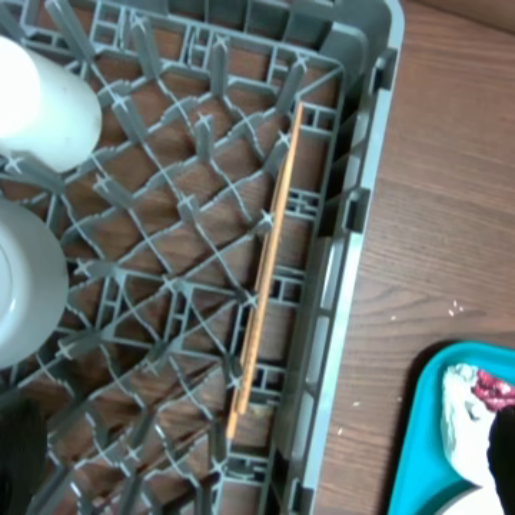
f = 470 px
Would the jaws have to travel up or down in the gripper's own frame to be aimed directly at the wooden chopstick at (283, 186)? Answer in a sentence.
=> It's down.
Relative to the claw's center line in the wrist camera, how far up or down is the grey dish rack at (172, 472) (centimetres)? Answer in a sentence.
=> It's 24 centimeters down.
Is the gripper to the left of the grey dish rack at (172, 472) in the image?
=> no
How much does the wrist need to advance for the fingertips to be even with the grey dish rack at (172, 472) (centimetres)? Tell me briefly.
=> The grey dish rack at (172, 472): 18 centimeters.
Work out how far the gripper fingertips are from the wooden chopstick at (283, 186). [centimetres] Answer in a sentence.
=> It measures 26 centimeters.
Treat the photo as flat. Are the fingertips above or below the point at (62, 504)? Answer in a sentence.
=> In the photo, the fingertips are above the point at (62, 504).
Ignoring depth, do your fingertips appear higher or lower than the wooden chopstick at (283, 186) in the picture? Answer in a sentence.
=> In the picture, the fingertips appear lower than the wooden chopstick at (283, 186).
